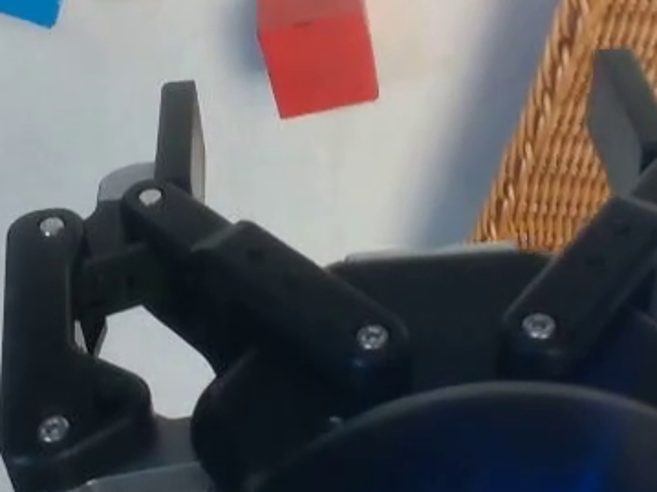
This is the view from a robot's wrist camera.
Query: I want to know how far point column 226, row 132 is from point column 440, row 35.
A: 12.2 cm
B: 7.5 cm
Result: A
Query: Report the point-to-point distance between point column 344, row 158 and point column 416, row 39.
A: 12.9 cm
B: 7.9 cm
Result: B
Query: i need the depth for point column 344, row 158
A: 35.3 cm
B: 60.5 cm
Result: B
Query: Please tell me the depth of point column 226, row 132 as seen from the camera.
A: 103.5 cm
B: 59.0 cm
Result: B
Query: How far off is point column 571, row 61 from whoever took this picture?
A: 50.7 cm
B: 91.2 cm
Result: A
